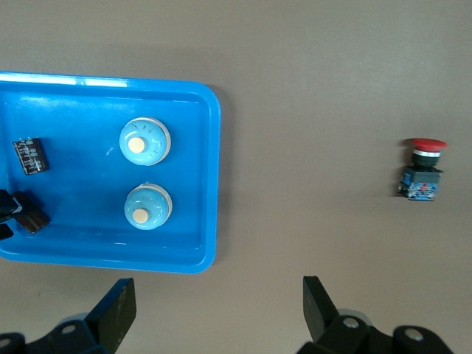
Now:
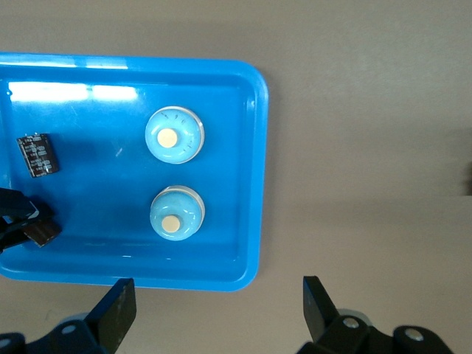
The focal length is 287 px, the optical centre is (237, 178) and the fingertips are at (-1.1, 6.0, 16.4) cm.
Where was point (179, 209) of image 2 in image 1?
[148, 204]
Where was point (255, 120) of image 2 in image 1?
[210, 130]
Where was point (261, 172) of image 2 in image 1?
[215, 173]
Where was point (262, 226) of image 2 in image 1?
[221, 218]
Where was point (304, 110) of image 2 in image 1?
[254, 122]
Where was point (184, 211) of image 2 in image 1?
[152, 205]
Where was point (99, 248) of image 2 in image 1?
[83, 236]
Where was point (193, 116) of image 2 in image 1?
[160, 126]
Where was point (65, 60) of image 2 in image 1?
[53, 78]
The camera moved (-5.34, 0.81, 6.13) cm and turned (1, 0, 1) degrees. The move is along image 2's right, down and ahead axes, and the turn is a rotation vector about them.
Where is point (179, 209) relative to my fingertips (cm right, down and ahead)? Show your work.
Match in image 1: (148, 204)
Lens distortion: small
With the camera's turn undone = (148, 204) rotated by (-1, 0, -1) degrees = (148, 211)
Disparity in x = 148 − 179 = -31 px
Pixels from centre = 148 − 237 = -89 px
Depth = (focal length × move right − pixels from centre × move ahead) / disparity = (287 × (-5.34) − (-89) × 6.13) / (-31) = (-1532.58 − (-545.57)) / (-31) = -987.01 / (-31) = 31.8 cm
Right of the camera = (x − centre x) × depth / focal length = (179 − 237) × 31.8 / 287 = -6.4 cm
Down from the camera = (y − centre y) × depth / focal length = (209 − 178) × 31.8 / 287 = 3.4 cm
From the fingertips = (right, down, depth) − fingertips = (-6.4, 3.4, 31.8) − (-1.1, 6.0, 16.4) = (-5.3, -2.6, 15.4) cm
Would the fingertips close on that exact spot? no
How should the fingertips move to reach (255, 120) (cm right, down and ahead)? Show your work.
Match in image 1: (210, 130)
Lens distortion: small
With the camera's turn undone = (210, 130) rotated by (-1, 0, -1) degrees = (209, 136)
Disparity in x = 209 − 255 = -46 px
Pixels from centre = 209 − 237 = -28 px
Depth = (focal length × move right − pixels from centre × move ahead) / disparity = (287 × (-5.34) − (-28) × 6.13) / (-46) = (-1532.58 − (-171.64)) / (-46) = -1360.94 / (-46) = 29.6 cm
Right of the camera = (x − centre x) × depth / focal length = (255 − 237) × 29.6 / 287 = 1.9 cm
Down from the camera = (y − centre y) × depth / focal length = (120 − 178) × 29.6 / 287 = -6.0 cm
From the fingertips = (right, down, depth) − fingertips = (1.9, -6.0, 29.6) − (-1.1, 6.0, 16.4) = (3.0, -12.0, 13.2) cm
Would the fingertips close on that exact spot? no
